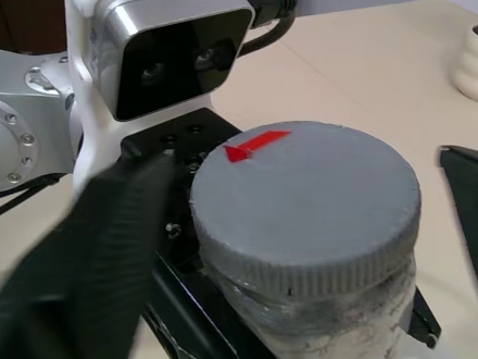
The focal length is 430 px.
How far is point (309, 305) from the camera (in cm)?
7.3
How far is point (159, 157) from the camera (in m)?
0.086
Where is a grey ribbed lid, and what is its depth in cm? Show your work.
Pixel: (310, 219)
Endpoints: (192, 210), (419, 210)
Apparent size = 419 - 192 = 227 px
Actual size ≈ 4.3 cm
Distance = focal length × actual size / apparent size = 430 × 4.3 / 227 = 8.1 cm
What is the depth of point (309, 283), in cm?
7.0
